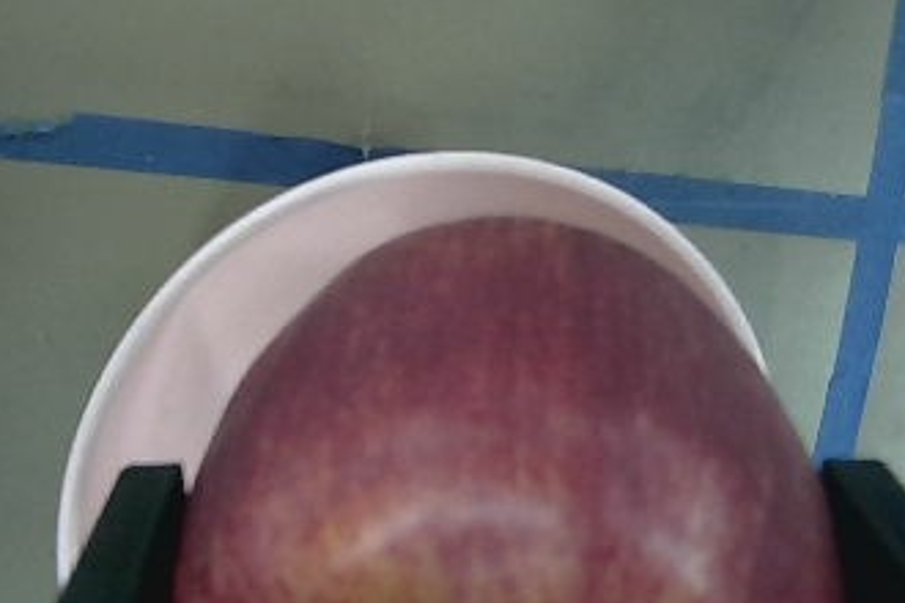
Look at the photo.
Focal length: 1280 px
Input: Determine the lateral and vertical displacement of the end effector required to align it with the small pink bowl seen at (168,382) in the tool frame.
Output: Left by 4.8 cm and up by 0.6 cm.
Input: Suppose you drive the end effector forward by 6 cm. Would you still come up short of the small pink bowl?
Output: No.
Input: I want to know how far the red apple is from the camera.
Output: 11.4 cm.
